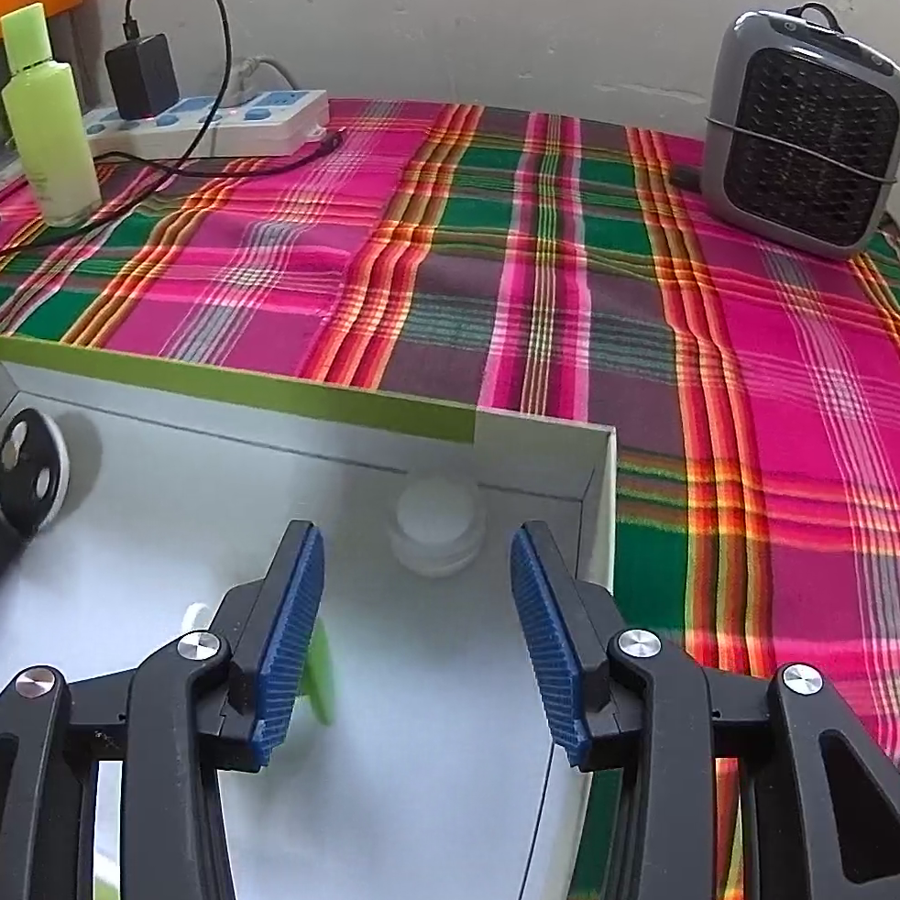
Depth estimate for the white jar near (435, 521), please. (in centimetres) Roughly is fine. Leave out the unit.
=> 15
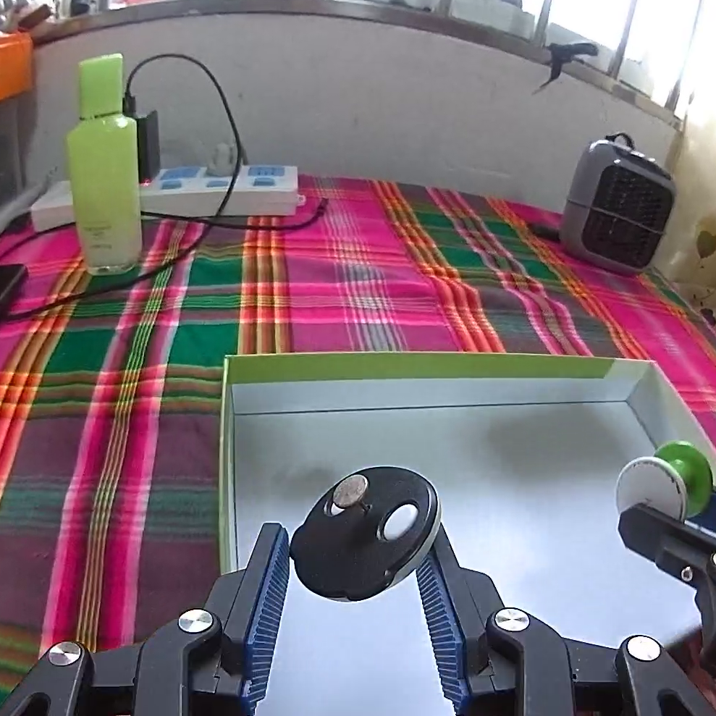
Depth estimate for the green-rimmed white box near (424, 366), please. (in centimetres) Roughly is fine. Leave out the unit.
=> 20
